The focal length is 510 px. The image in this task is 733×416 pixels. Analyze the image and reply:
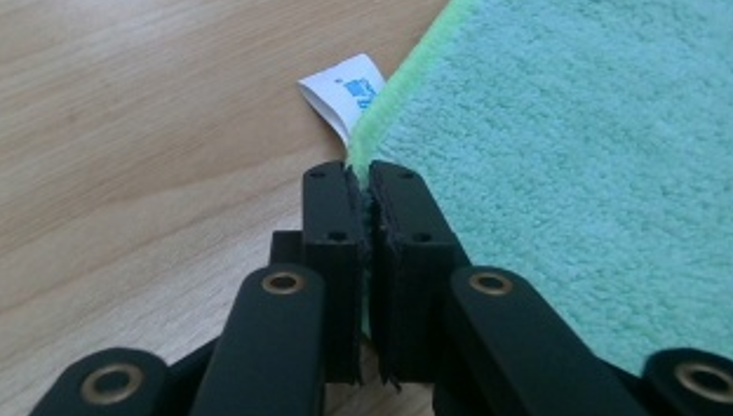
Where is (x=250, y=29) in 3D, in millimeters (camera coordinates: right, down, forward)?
(-32, -49, 138)

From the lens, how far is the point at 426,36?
14.5 centimetres

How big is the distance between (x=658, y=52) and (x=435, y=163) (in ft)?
0.291

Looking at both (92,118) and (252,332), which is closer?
(252,332)

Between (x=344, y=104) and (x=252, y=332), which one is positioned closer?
(x=252, y=332)

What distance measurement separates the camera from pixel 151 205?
10.9cm

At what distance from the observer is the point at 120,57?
0.126 meters

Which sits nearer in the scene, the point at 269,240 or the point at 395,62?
the point at 269,240

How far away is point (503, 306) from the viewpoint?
0.069m

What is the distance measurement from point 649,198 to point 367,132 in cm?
6.6

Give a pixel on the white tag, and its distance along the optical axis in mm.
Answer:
(344, 95), 130 mm

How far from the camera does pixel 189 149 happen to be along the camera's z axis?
0.385 ft

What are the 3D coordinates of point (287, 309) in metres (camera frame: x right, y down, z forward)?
(-0.011, 0.014, 0.068)

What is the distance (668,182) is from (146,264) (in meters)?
0.120

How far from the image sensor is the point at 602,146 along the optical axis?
0.422 feet

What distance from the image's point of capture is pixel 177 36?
0.133m

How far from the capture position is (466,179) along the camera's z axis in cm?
11.4
